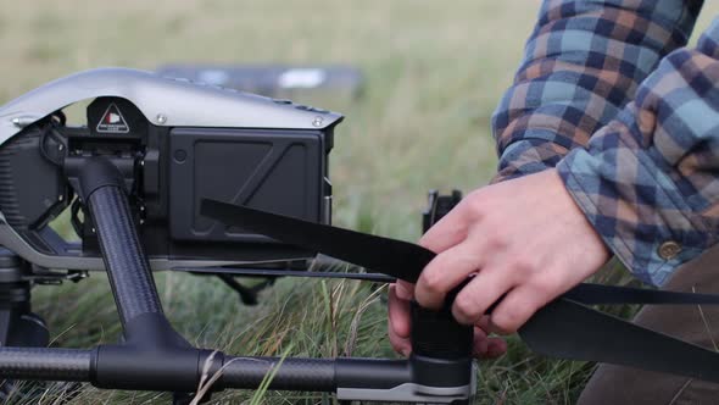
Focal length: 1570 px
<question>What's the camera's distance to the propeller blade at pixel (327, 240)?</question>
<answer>94.8cm from the camera.</answer>
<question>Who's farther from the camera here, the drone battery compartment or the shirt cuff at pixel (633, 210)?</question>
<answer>Farther: the drone battery compartment</answer>
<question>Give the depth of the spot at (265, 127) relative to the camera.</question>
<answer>Roughly 110.6cm from the viewpoint.</answer>
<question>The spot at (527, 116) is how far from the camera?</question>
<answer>Roughly 113.3cm.</answer>
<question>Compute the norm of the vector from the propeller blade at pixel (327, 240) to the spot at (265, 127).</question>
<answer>18.1cm</answer>
